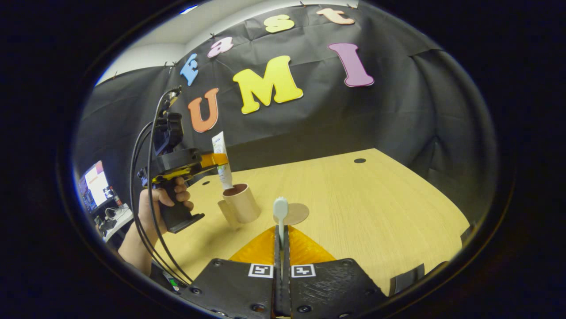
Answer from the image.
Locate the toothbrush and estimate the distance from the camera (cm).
(280, 212), 13 centimetres
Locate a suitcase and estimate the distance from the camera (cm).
I can't answer that: there isn't a suitcase in the photo.
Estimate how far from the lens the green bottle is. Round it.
No green bottle in view, so I can't say.
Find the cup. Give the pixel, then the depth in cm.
(240, 203), 35 centimetres
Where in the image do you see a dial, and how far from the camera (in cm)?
I can't find the dial in this picture.
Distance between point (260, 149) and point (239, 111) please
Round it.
30 centimetres
